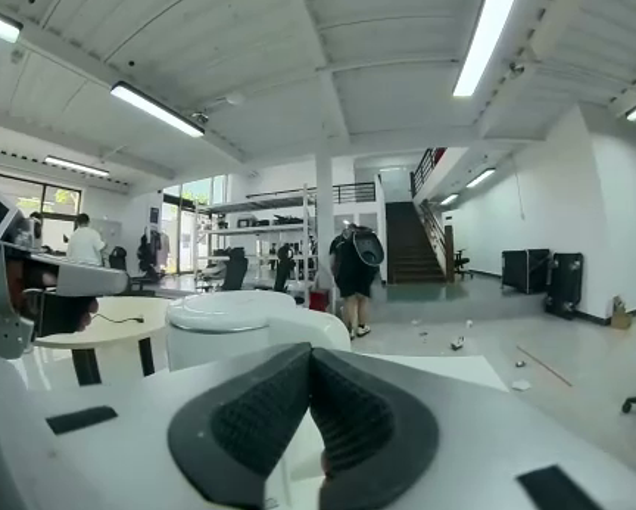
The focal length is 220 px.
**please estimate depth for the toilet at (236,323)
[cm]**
Around 16.7 cm

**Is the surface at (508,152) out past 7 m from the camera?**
Nope

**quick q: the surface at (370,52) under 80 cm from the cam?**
Nope

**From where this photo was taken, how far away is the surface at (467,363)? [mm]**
Around 465 mm

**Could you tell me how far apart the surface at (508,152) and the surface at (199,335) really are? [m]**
Around 4.976 m

